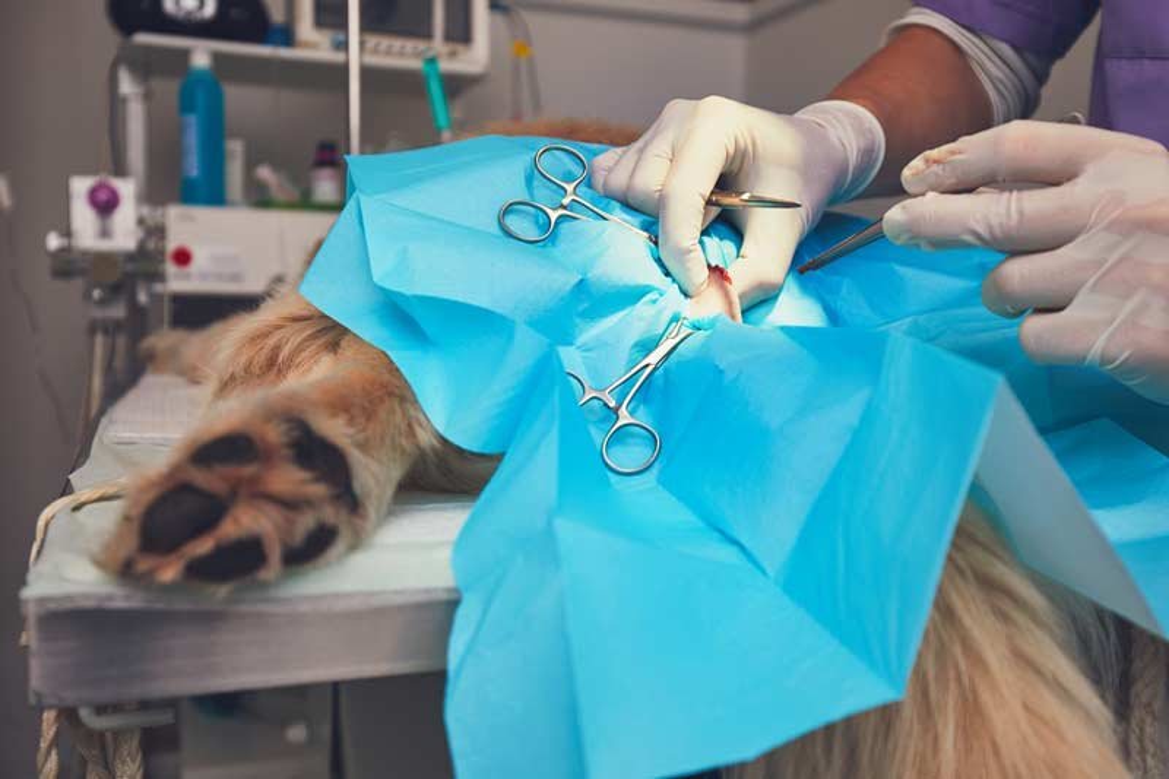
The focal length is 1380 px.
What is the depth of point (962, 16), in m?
1.12
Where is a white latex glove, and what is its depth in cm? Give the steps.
Pixel: (744, 165)
Opposite edges: (601, 192), (881, 154)
Apparent size = sqrt((881 - 601)^2 + (192 - 154)^2) = 283 px
Actual size: about 17.6 cm
Distance = focal length * actual size / apparent size = 1380 * 17.6 / 283 = 85.8 cm
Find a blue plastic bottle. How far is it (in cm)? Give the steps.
Pixel: (202, 133)
Opposite edges: (199, 48), (203, 205)
Apparent size = sqrt((203 - 199)^2 + (205 - 48)^2) = 157 px
Actual size: about 19.4 cm
Distance = focal length * actual size / apparent size = 1380 * 19.4 / 157 = 170.5 cm
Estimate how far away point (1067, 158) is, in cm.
75.2
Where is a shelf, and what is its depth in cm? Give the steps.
Pixel: (288, 53)
Opposite edges: (130, 38), (481, 73)
Apparent size = sqrt((481 - 130)^2 + (73 - 38)^2) = 353 px
Actual size: about 43.5 cm
Distance = focal length * actual size / apparent size = 1380 * 43.5 / 353 = 170.1 cm
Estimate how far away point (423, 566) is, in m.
0.64
